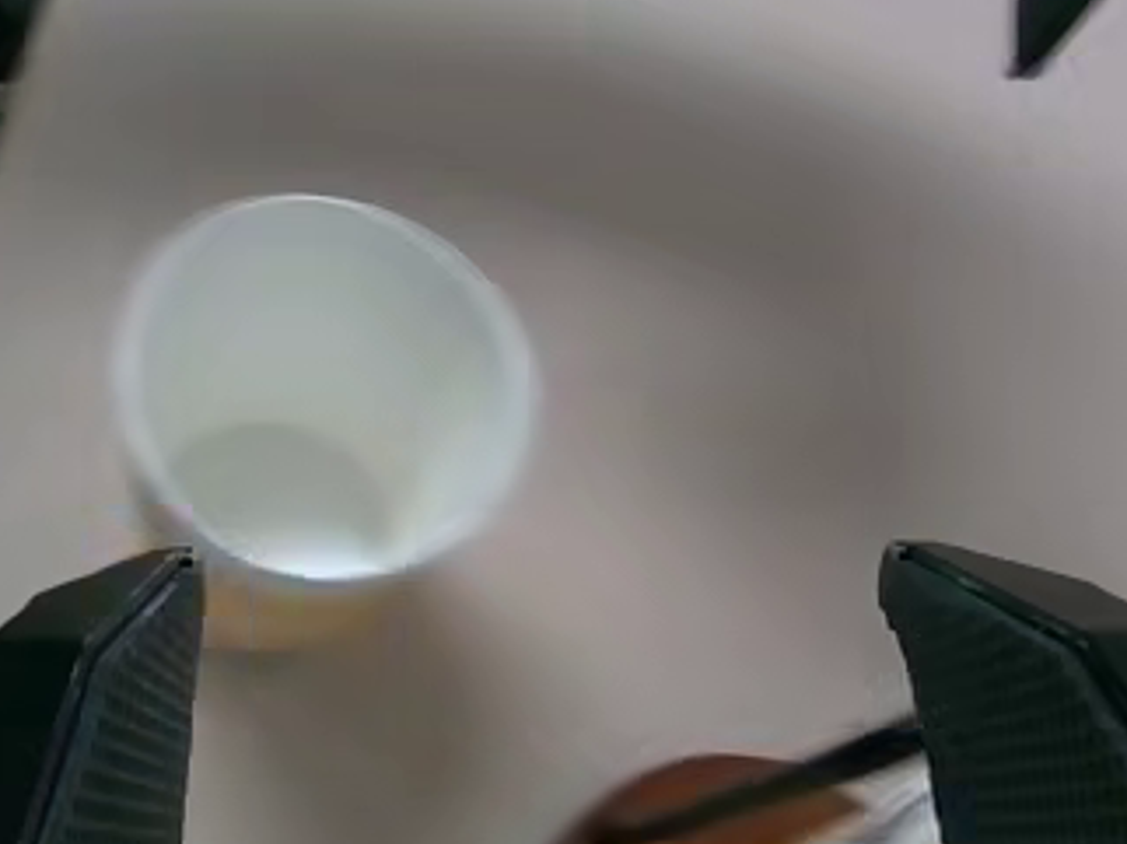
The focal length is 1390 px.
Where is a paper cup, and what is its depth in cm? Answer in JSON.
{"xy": [320, 369], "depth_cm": 29.4}
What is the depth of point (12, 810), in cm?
6.8
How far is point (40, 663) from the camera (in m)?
0.08
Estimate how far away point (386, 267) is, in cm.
26.2
